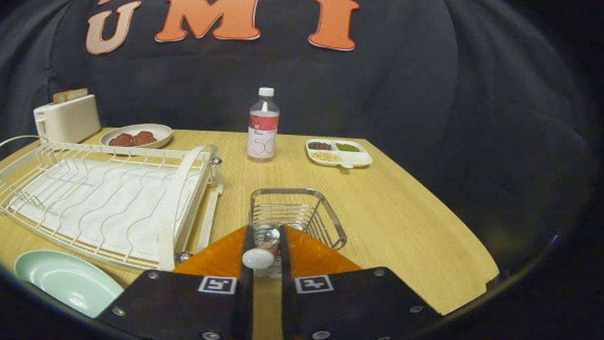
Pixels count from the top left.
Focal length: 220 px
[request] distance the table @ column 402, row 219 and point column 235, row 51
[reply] 24.9 inches
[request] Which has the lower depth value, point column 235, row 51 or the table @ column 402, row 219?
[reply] The table @ column 402, row 219
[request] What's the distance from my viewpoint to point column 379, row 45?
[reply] 22.2 inches
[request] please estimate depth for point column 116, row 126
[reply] 23.3 inches
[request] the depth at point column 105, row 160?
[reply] 13.5 inches
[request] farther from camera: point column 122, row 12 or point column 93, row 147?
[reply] Point column 122, row 12
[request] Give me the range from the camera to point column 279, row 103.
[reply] 24.9 inches
